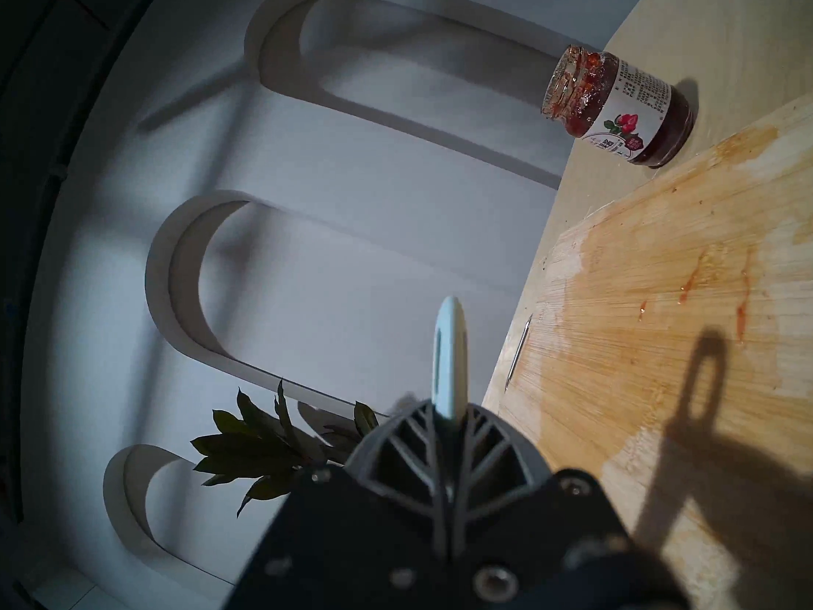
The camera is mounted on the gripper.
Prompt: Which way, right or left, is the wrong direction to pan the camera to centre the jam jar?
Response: left

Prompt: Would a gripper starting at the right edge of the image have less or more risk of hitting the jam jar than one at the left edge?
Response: more

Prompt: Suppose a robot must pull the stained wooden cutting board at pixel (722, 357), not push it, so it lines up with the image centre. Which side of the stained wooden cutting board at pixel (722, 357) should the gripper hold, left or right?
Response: left

